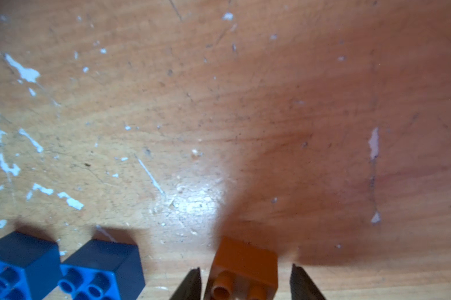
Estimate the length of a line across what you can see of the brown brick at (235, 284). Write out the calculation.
Actual size ≈ 3.1 cm
Opposite edges: (208, 276), (273, 297)
Apparent size = sqrt((273 - 208)^2 + (297 - 276)^2) = 68 px
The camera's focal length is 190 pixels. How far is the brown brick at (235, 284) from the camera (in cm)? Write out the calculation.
Depth = focal length * actual size / apparent size = 190 * 3.1 / 68 = 8.7 cm
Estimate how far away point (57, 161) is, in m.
0.106
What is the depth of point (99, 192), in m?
0.109
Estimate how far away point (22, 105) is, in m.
0.098
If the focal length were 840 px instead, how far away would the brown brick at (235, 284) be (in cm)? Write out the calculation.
Depth = focal length * actual size / apparent size = 840 * 3.1 / 68 = 38.3 cm
